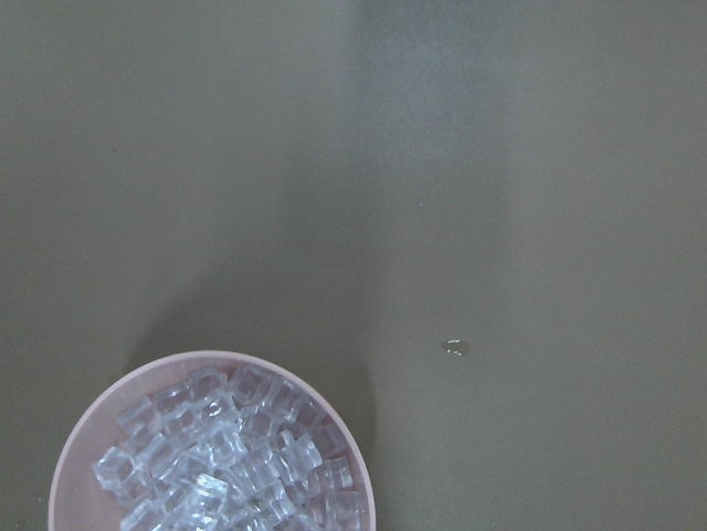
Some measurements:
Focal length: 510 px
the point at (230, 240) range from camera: 41.9 cm
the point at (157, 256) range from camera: 42.2 cm
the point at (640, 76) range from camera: 40.7 cm
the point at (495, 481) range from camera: 39.0 cm
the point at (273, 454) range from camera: 34.5 cm
